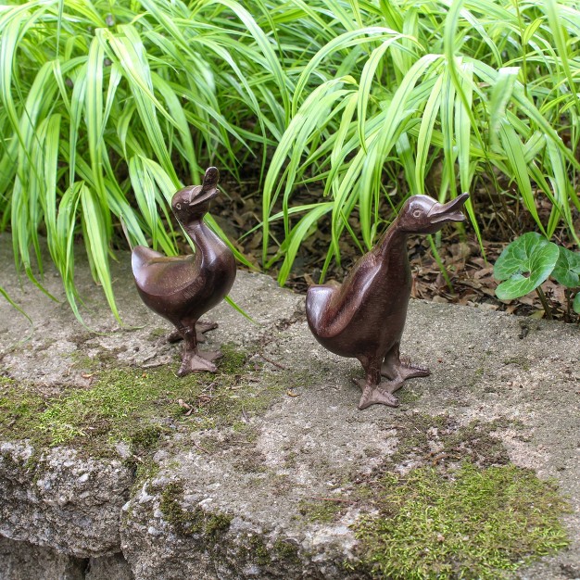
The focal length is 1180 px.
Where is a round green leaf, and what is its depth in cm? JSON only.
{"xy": [524, 265], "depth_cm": 96.6}
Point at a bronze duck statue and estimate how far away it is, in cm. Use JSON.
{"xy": [378, 301], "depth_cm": 86.4}
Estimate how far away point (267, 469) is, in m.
0.85
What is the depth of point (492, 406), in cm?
89.7
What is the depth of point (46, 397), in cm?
96.3
